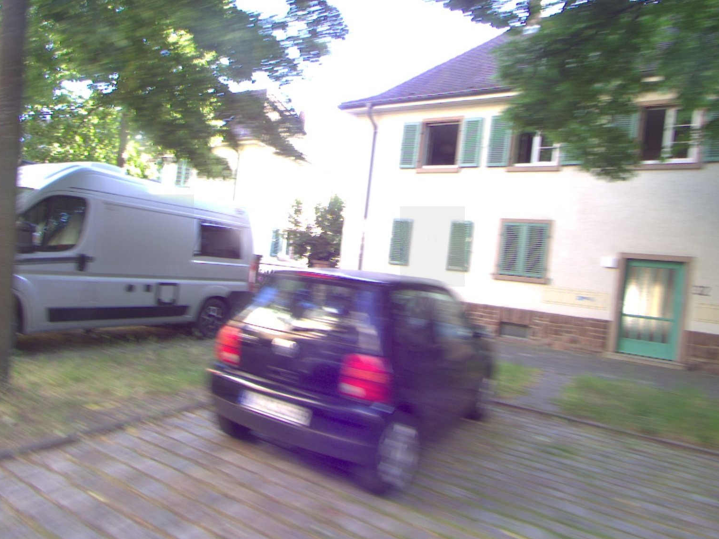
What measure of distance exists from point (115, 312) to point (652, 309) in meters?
11.2

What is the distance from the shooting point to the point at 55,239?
6362 millimetres

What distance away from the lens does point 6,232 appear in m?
3.58

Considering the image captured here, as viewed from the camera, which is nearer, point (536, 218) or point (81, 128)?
point (536, 218)

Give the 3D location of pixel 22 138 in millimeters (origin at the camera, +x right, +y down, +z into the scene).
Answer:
(-2714, -1011, 3671)

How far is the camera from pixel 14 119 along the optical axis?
3.58 metres

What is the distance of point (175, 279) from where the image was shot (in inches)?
285

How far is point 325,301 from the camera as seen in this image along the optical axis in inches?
168

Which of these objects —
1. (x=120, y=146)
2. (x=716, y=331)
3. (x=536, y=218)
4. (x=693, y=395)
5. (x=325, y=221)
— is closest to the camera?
(x=693, y=395)

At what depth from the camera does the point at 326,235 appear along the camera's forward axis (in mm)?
16358

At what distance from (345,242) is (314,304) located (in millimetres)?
11522

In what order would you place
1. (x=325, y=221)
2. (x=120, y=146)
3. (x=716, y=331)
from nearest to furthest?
(x=716, y=331)
(x=120, y=146)
(x=325, y=221)

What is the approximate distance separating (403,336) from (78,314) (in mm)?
4674

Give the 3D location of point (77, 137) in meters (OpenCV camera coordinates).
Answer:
(-8.68, -3.88, 14.10)

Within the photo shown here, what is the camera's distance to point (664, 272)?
10996 mm

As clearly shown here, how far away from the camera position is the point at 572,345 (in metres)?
11.6

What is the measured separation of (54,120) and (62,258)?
9015 millimetres

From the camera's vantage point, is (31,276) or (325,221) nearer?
(31,276)

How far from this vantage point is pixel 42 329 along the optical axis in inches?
220

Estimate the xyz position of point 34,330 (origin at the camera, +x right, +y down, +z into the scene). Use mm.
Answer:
(-3932, 709, 5472)

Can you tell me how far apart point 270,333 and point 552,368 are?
6.68m

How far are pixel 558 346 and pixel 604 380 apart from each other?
183 inches

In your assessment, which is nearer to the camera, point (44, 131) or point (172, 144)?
point (172, 144)
